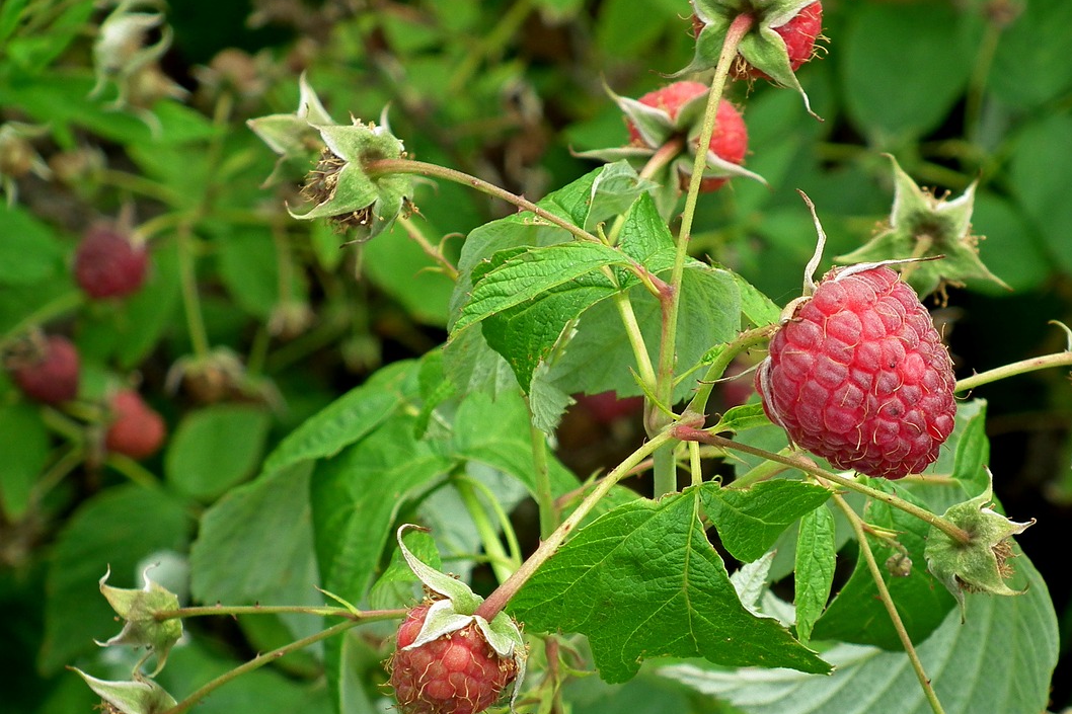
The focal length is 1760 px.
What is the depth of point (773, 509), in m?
0.179
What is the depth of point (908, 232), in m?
0.215
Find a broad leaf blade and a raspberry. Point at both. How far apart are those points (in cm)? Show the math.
Broad leaf blade: pixel (652, 596), depth ≈ 18.2 cm
Raspberry: pixel (862, 375), depth ≈ 17.0 cm
Difference in the image plane ≈ 3.1 cm
Depth difference = 18.2 − 17.0 = 1.2 cm
Distance = √(difference in the image plane² + depth difference²) = √(3.1² + 1.2²) = 3.3 cm
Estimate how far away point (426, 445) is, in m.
0.239
